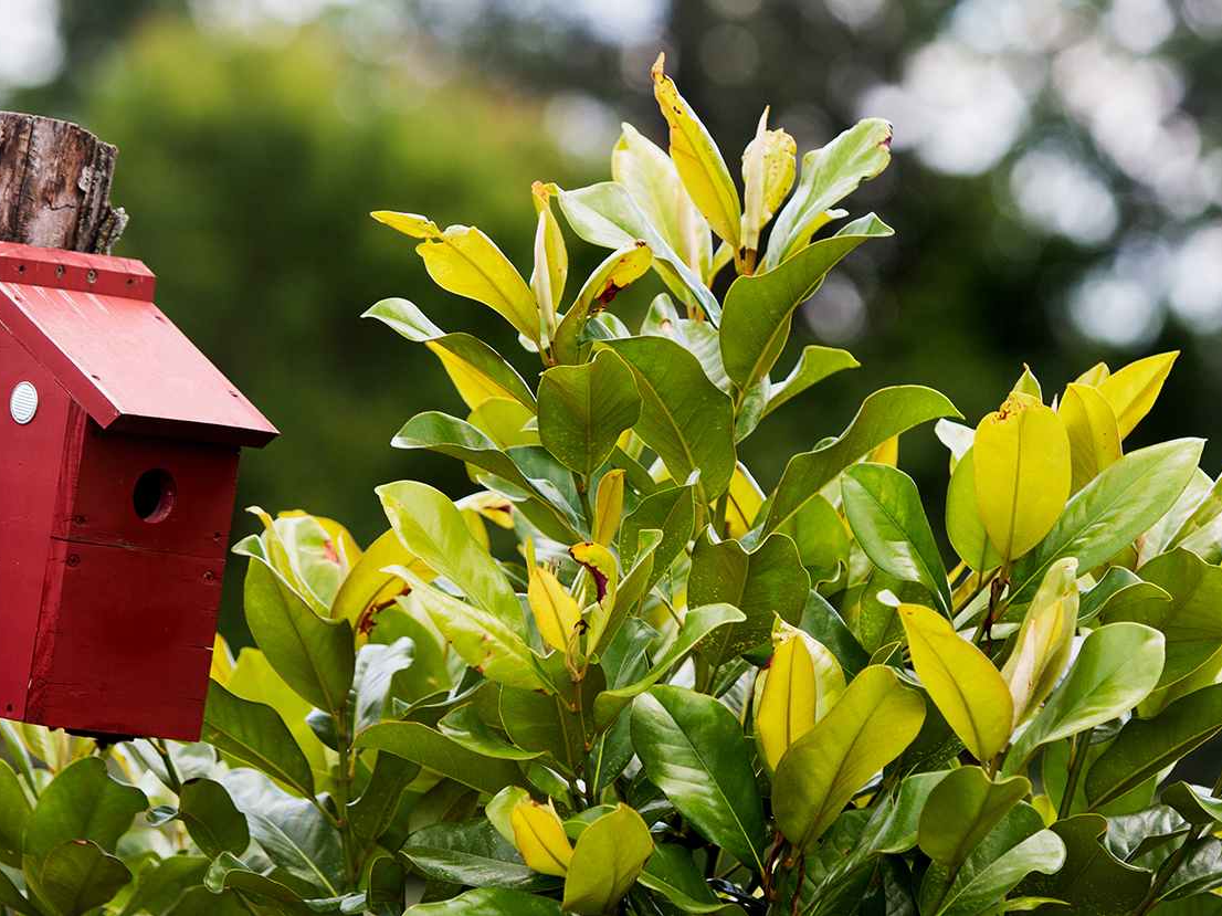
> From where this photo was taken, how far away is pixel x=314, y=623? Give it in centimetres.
Approx. 103.6 centimeters
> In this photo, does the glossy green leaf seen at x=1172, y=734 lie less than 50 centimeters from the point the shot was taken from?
No
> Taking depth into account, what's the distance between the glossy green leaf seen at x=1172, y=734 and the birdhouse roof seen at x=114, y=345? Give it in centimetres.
Approx. 60.8 centimeters
